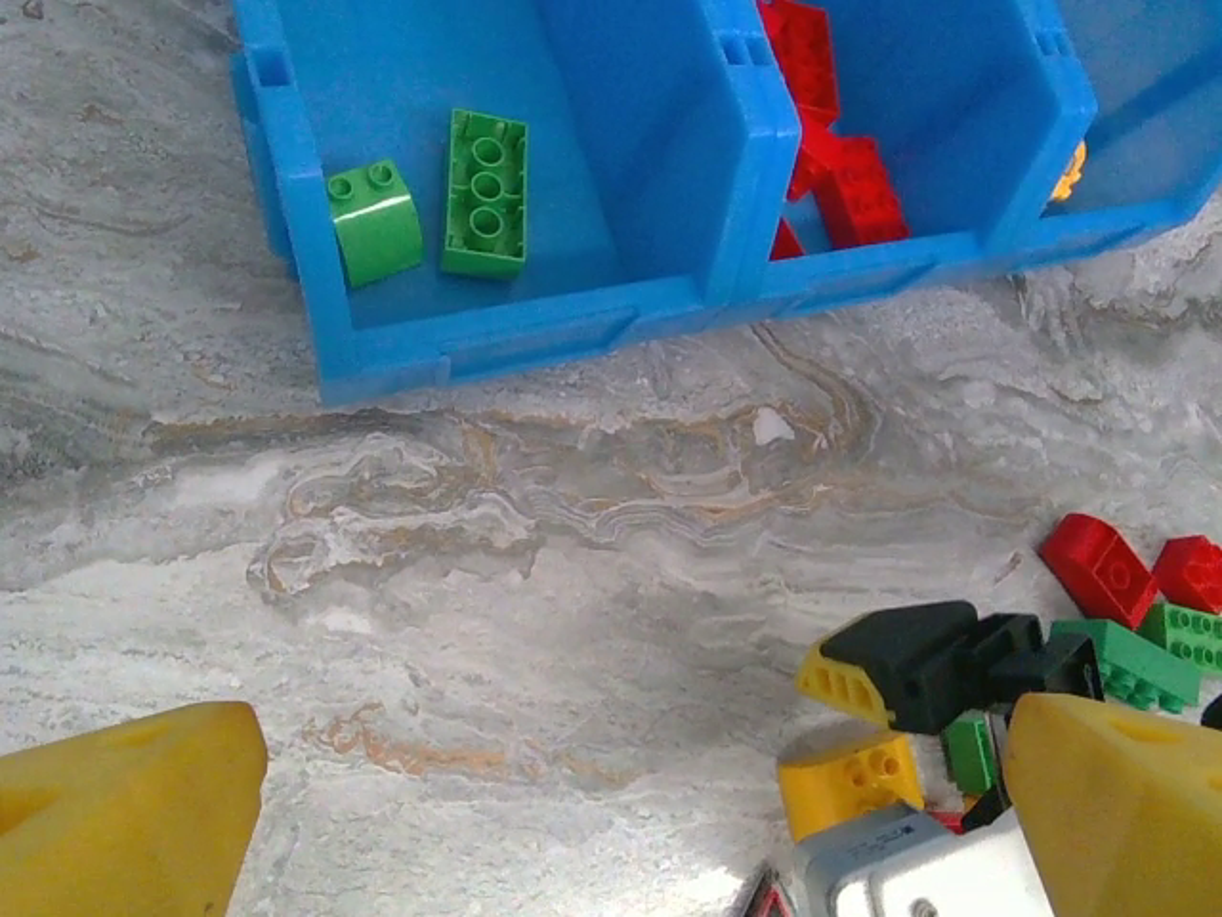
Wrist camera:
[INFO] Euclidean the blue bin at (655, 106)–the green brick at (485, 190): 7.7 cm
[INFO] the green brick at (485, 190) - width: 3.1 cm
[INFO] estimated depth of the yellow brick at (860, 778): 30.2 cm
